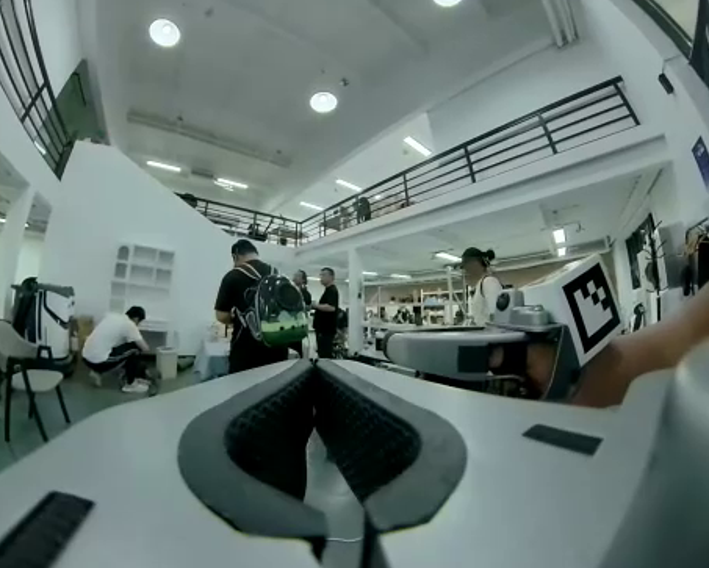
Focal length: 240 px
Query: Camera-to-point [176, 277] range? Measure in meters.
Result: 4.07 m
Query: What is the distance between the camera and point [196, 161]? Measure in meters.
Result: 7.77 m
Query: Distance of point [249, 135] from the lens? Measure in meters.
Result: 6.87 m
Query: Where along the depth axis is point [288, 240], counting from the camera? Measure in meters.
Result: 9.23 m
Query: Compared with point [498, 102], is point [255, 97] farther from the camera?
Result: yes
